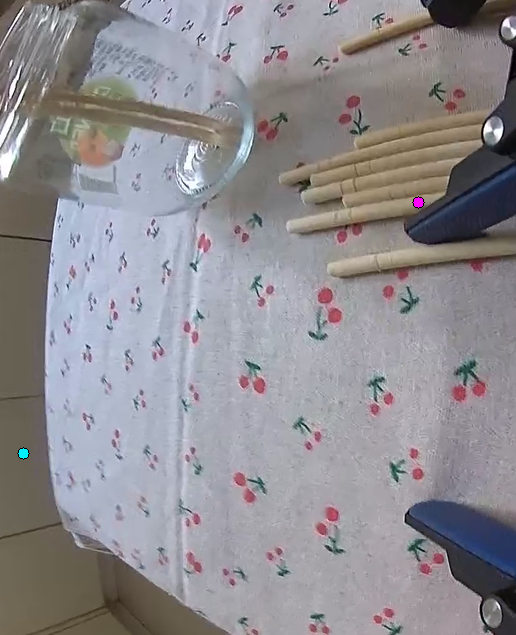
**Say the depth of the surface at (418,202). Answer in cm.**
about 12.1 centimeters

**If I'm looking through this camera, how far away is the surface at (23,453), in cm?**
about 84.5 centimeters

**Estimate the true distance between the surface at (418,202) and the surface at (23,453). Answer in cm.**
about 103.7 centimeters

